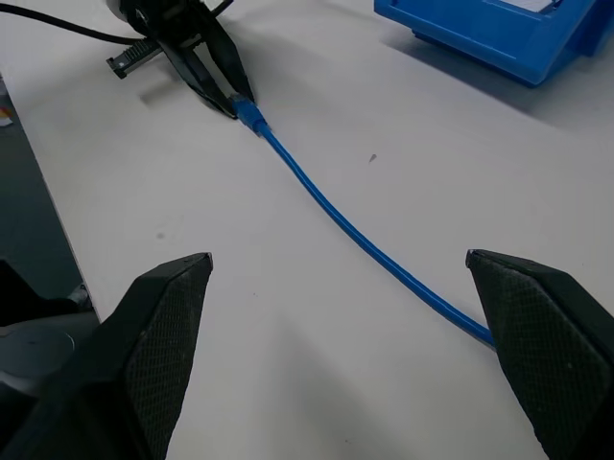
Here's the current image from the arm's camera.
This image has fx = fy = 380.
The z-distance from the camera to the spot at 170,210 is 22 cm.
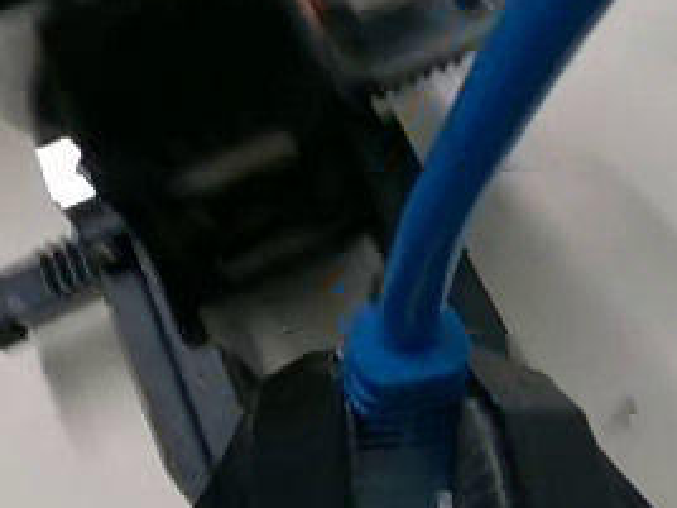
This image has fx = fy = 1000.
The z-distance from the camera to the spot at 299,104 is 13 cm.
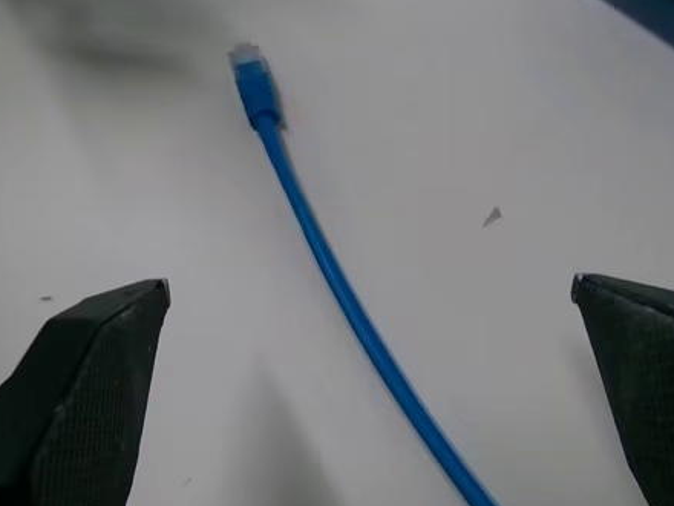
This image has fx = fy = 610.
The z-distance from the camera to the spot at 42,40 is 25 cm.
